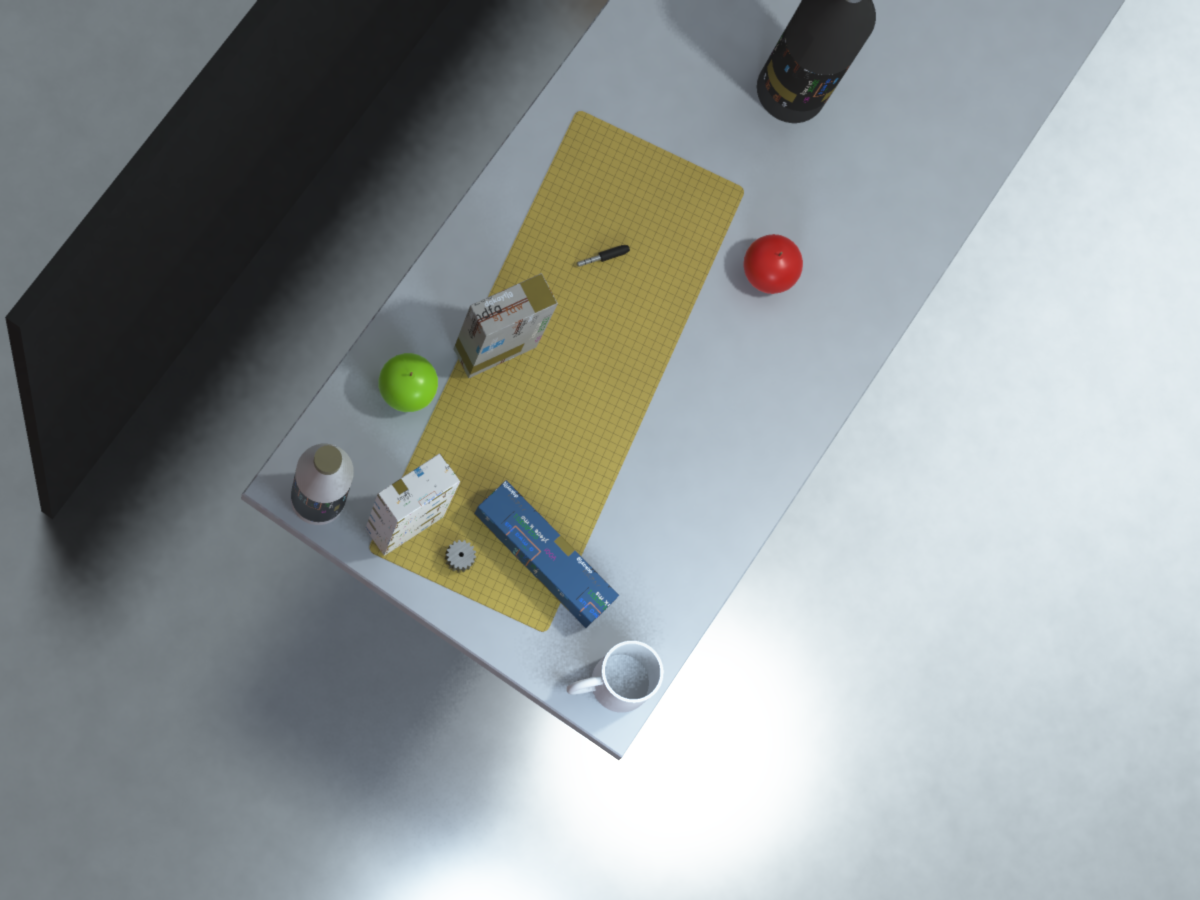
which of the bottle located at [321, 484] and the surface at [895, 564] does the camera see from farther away the surface at [895, 564]
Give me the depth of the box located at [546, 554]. 2.99 m
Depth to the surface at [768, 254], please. 3.10 m
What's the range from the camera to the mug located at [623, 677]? 3.01 m
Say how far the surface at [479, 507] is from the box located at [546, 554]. 0.09 m
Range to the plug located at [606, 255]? 3.12 m
